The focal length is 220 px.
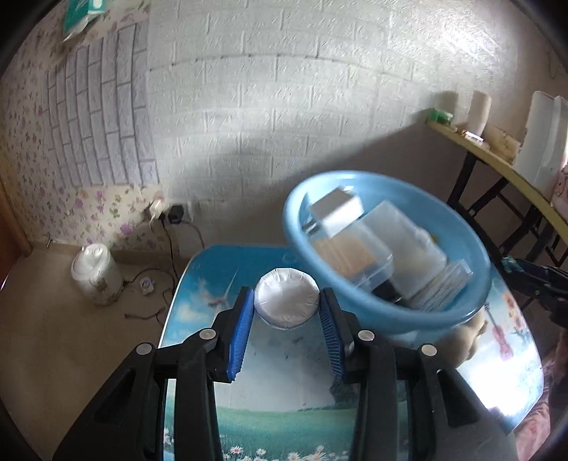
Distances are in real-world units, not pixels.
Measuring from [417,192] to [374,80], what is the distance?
412 millimetres

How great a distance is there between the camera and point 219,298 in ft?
0.76

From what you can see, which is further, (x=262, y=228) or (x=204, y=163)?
(x=262, y=228)

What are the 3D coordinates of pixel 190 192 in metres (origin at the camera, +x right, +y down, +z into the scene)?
(-0.320, -0.152, 0.677)

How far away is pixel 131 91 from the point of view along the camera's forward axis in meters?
0.42

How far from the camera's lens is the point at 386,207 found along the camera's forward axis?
24.0cm

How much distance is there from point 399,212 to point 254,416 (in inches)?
10.17

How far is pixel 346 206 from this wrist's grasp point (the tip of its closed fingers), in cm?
10.9

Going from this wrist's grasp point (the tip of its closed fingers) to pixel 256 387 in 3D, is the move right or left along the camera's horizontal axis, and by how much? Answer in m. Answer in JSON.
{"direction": "left", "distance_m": 0.025}

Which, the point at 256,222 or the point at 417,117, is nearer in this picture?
the point at 417,117

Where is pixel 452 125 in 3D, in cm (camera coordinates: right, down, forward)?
(57.6, -38.5, 50.6)

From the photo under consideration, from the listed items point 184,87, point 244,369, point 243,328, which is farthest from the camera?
point 184,87

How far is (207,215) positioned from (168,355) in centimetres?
72.7

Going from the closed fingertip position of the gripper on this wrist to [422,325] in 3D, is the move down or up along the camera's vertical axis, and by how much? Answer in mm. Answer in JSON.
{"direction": "down", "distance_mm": 25}

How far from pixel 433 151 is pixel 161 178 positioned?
94.0cm

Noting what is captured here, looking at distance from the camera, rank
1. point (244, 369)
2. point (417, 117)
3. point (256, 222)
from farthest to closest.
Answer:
point (256, 222), point (417, 117), point (244, 369)

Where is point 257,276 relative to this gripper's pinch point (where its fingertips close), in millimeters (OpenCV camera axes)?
(-33, 14, 131)

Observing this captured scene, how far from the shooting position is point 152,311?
0.73 m

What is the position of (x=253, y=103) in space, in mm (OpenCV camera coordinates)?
(-86, -361, 507)

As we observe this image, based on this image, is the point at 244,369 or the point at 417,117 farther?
the point at 417,117

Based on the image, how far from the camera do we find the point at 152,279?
84.0 centimetres

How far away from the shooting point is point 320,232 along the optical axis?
0.21 meters

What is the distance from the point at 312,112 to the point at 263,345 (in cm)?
56.9

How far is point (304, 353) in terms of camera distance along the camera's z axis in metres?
0.19

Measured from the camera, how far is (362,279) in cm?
18.5

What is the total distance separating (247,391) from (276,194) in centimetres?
61.0

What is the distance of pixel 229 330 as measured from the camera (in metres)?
0.08
